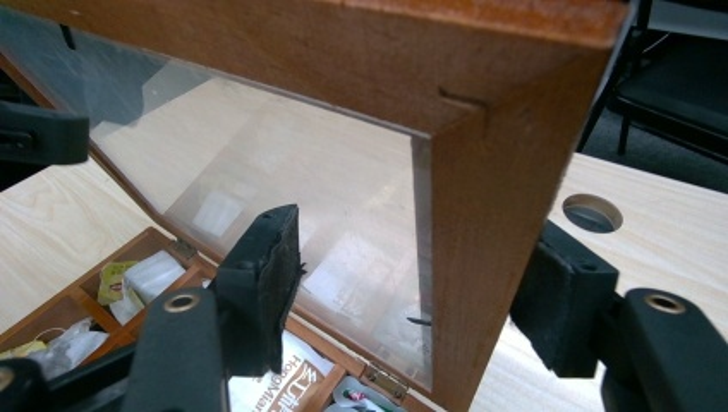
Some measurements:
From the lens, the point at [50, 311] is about 24.6 centimeters away.
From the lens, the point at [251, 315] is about 6.8 centimeters away.
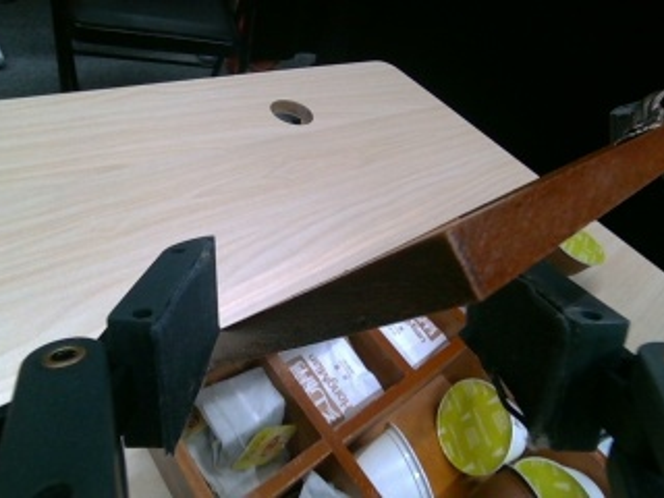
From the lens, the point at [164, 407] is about 6.9 centimeters away.
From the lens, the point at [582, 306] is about 7.3 centimeters away.
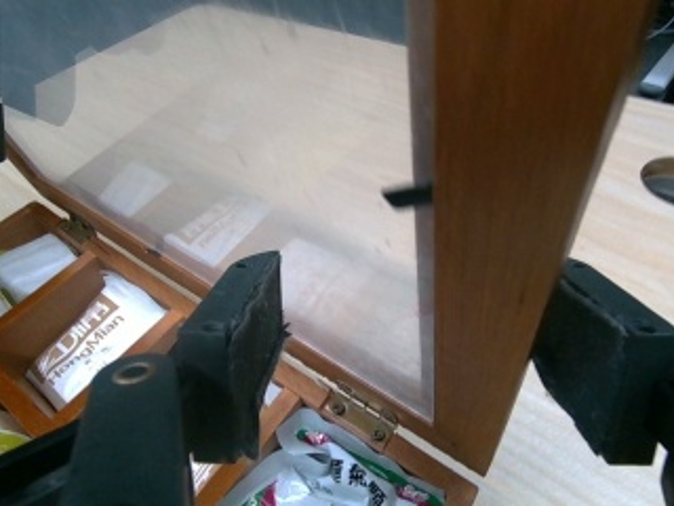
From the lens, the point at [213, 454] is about 7.0 centimeters away.
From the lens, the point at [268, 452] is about 15.3 centimeters away.
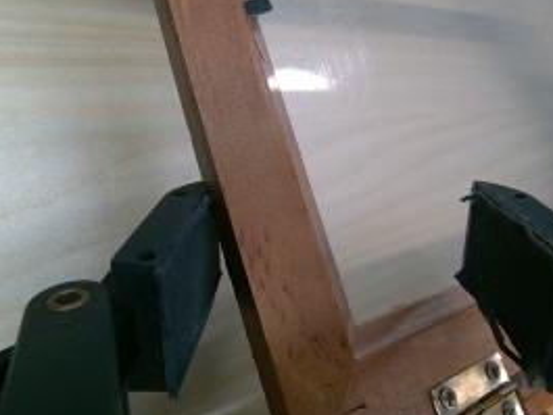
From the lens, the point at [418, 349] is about 8.6 centimeters away.
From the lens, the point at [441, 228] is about 18.5 centimeters away.
